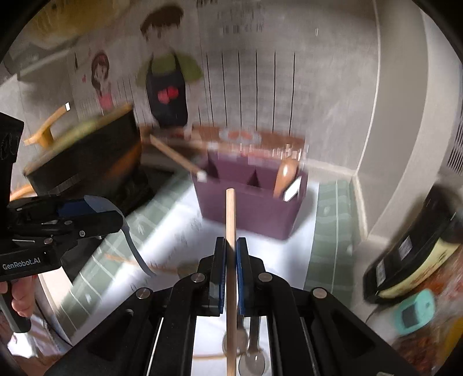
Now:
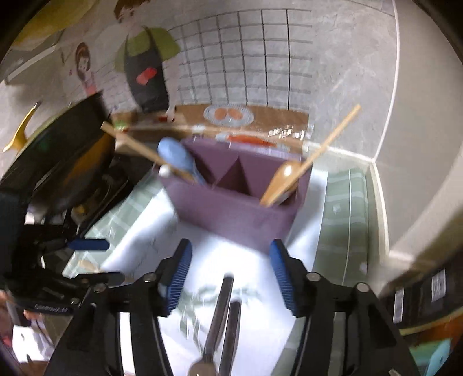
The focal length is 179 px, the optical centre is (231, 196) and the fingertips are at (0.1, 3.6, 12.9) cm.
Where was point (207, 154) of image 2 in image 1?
[228, 166]
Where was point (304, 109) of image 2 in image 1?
[302, 133]
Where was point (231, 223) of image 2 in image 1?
[251, 216]
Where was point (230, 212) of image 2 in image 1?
[251, 206]
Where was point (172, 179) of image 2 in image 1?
[207, 183]
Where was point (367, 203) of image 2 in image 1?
[350, 203]
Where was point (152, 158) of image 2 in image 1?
[186, 165]
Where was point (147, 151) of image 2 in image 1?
[182, 160]
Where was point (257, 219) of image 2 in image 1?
[271, 211]
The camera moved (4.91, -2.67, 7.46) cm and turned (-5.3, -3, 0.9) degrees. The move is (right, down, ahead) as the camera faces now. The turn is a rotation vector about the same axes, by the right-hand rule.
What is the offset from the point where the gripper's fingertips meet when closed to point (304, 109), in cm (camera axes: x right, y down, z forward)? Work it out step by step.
Match in image 1: (302, 133)
Lens distortion: too large to triangulate
Depth by eye ≈ 26.9 cm
Right of the camera ≈ 13.0 cm
Down from the camera ≈ -15.3 cm
From the fingertips = (right, down, depth) - fingertips = (13.0, -15.3, 26.9) - (0.1, 3.6, 12.9) = (12.9, -18.9, 14.0) cm
Is that point where the fingertips would close? no
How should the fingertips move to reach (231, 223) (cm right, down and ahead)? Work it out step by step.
Match in image 1: (251, 216)
Lens distortion: small
Without the rotation = (251, 216) rotated by (5.3, 3, -0.9) degrees = (261, 199)
Parallax in x = 261 - 231 = 30 px
Pixels from centre = 261 - 231 = 30 px
Depth = (focal length × move right - pixels from centre × move ahead) / parallax = (179 × 4.91 - 30 × 7.46) / 30 = (878.89 - 223.8) / 30 = 655.09 / 30 = 21.8 cm
Right of the camera = (x - centre x) × depth / focal length = (231 - 231) × 21.8 / 179 = 0.0 cm
Down from the camera = (y - centre y) × depth / focal length = (223 - 196) × 21.8 / 179 = 3.3 cm
From the fingertips = (right, down, depth) - fingertips = (0.0, 3.3, 21.8) - (0.1, 3.6, 12.9) = (-0.1, -0.3, 8.9) cm
Is that point where the fingertips would close? no
